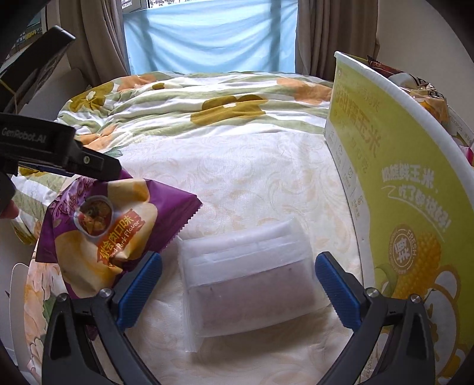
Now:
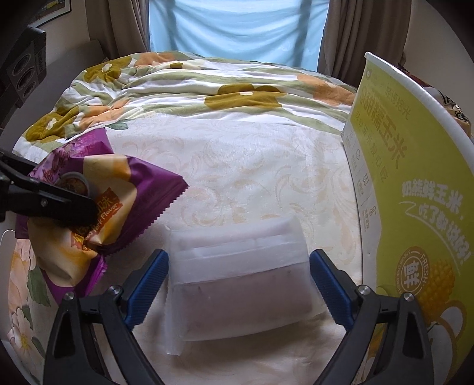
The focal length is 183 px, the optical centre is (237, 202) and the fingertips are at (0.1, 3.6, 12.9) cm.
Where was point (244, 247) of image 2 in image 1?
[248, 250]
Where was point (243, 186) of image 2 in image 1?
[238, 196]
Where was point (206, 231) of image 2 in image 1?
[213, 239]
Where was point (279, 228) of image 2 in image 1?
[279, 231]
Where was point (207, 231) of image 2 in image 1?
[214, 239]
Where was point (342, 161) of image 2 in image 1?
[327, 158]
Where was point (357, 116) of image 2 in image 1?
[334, 114]
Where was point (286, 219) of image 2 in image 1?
[284, 221]
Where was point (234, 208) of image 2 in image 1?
[233, 217]
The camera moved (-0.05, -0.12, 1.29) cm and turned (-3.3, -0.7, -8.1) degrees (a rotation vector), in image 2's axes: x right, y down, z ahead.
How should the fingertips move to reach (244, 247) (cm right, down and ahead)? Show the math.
In image 1: (248, 250)
Lens distortion: small
Corrected for the turn = (248, 250) rotated by (3.3, 0.7, 8.1) degrees = (244, 240)
Parallax in y = 240 - 247 = -7 px, too small to triangulate
Depth by eye ≈ 10.0 cm
Right of the camera = (x - centre x) * depth / focal length = (244 - 237) * 10.0 / 183 = 0.4 cm
Down from the camera = (y - centre y) * depth / focal length = (247 - 202) * 10.0 / 183 = 2.5 cm
Offset = (right, down, depth) - fingertips = (0.4, 2.5, 10.0) - (0.1, 3.6, 12.9) = (0.3, -1.1, -2.9) cm
Between the fingers? no
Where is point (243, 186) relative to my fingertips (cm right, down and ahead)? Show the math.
In image 1: (238, 196)
Lens distortion: small
Corrected for the turn = (238, 196) rotated by (3.3, 0.7, 8.1) degrees = (242, 186)
Parallax in x = 242 - 243 = -1 px, too small to triangulate
Depth by eye ≈ 13.6 cm
Right of the camera = (x - centre x) * depth / focal length = (243 - 237) * 13.6 / 183 = 0.4 cm
Down from the camera = (y - centre y) * depth / focal length = (186 - 202) * 13.6 / 183 = -1.2 cm
Offset = (right, down, depth) - fingertips = (0.4, -1.2, 13.6) - (0.1, 3.6, 12.9) = (0.3, -4.8, 0.7) cm
Between the fingers? no
